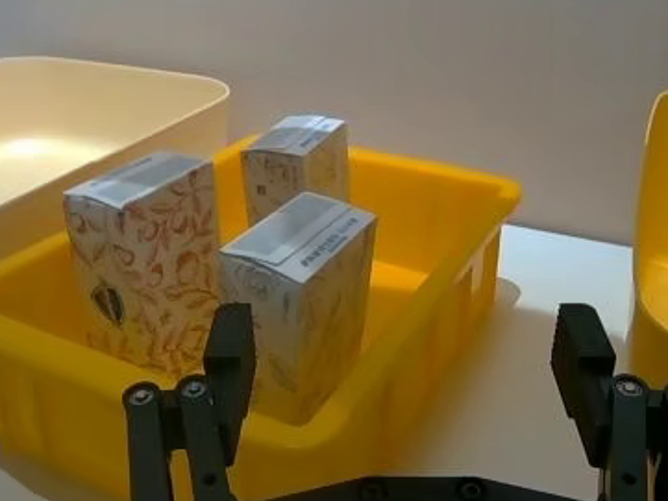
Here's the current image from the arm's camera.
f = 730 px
Does point (63, 61) or point (313, 17) sit farther from the camera?
Point (63, 61), by depth.
How far does point (63, 61) sit from point (572, 433)?
That's roughly 50.2 cm.
What's the as-the-crow-flies distance from point (502, 466) to point (13, 204)?
26.1 cm
What's the z-distance of point (13, 204) from the camera?
The camera is 36.1 cm from point (13, 204).
Camera distance of point (572, 433)?
The depth is 33.6 cm.
Is it more than 33 cm from the camera to point (226, 359)?
no
Estimate how far from the lens point (502, 466) is.
Estimated at 32.1 cm.
What distance is point (123, 354) from the camera at?
Looks like 33.5 cm.
